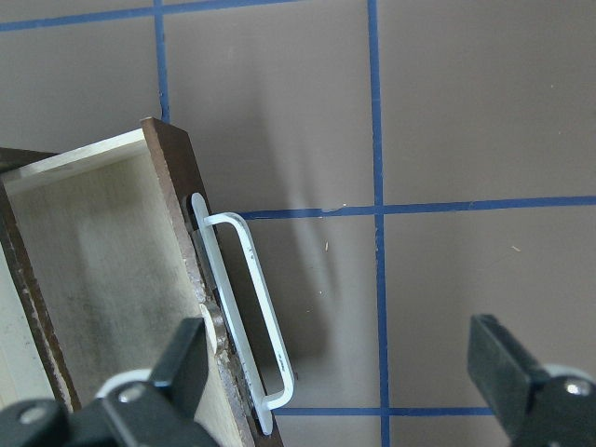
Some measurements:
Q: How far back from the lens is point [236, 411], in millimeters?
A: approximately 320 millimeters
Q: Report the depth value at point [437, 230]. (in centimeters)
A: approximately 47.4 centimeters
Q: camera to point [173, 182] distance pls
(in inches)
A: approximately 12.2 inches
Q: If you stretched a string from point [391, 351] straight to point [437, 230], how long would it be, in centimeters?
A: approximately 14.6 centimeters
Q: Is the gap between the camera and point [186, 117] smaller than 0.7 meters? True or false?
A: true
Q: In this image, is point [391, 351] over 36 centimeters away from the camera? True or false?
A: true
